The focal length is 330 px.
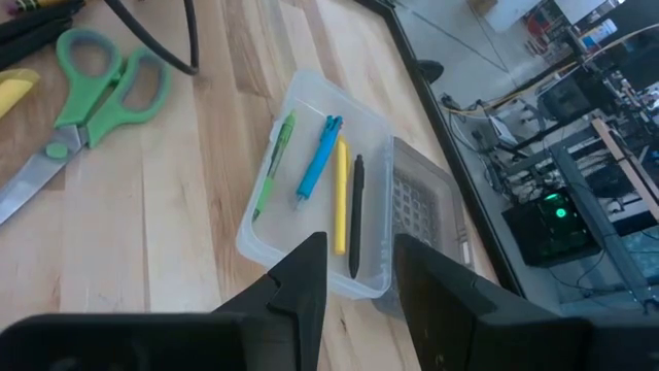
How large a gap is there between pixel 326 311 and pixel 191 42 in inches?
11.03

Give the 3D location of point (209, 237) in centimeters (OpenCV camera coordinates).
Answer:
(-8.9, 3.7, 24.6)

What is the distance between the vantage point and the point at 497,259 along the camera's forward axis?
1.586 ft

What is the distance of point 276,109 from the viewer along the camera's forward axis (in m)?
0.354

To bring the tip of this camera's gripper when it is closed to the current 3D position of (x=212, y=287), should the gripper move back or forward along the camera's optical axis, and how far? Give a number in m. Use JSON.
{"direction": "forward", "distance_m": 0.123}

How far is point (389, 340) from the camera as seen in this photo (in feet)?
1.007

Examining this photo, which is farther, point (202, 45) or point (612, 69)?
point (612, 69)

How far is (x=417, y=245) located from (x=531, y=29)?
17.872ft

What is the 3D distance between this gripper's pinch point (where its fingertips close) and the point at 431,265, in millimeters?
32

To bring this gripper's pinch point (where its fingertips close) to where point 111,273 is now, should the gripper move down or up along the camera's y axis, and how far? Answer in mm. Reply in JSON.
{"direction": "down", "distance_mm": 33}

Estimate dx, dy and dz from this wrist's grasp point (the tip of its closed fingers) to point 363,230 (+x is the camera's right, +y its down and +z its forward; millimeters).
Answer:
(22, 23, 222)

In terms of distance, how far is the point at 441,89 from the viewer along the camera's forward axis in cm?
321.4

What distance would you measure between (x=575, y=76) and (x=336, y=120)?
126.93 inches

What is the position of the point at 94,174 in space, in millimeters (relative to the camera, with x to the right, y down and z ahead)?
(-155, -8, 217)

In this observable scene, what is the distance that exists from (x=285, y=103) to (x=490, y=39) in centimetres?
556.7

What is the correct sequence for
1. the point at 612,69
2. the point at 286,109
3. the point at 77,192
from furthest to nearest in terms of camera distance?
the point at 612,69 > the point at 286,109 > the point at 77,192

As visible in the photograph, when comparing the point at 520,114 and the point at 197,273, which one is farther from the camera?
the point at 520,114

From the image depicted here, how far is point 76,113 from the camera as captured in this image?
0.720 feet

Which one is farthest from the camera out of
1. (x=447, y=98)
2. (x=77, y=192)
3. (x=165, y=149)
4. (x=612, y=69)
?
(x=447, y=98)

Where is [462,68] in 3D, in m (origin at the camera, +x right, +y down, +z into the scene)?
(1.508, -1.362, 3.813)

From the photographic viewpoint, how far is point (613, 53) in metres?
2.527

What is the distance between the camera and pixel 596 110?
270.2cm

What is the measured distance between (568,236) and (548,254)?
0.192 metres

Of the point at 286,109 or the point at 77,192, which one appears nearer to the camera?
the point at 77,192

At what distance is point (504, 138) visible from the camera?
3202mm

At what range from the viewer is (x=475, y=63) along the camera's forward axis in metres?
4.098

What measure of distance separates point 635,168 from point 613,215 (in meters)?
0.496
